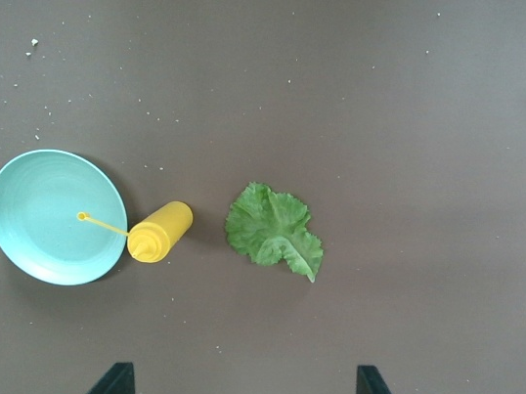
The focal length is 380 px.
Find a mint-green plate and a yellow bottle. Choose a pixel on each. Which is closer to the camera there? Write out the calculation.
Mint-green plate: pixel (40, 191), depth ≈ 54.7 cm
Yellow bottle: pixel (153, 237), depth ≈ 41.2 cm
Compare the depths: 41.2 < 54.7
Closer: yellow bottle
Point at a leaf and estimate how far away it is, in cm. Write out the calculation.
Position in the image: (266, 220)
Edge pixels: (229, 213), (321, 244)
Apparent span = sqrt((321 - 229)^2 + (244 - 213)^2) = 97 px
Real span ≈ 14.3 cm
Distance = focal length * real span / apparent span = 380 * 14.3 / 97 = 56.0 cm
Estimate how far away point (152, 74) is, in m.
0.509
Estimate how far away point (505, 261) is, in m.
0.573
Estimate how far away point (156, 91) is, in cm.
51.4
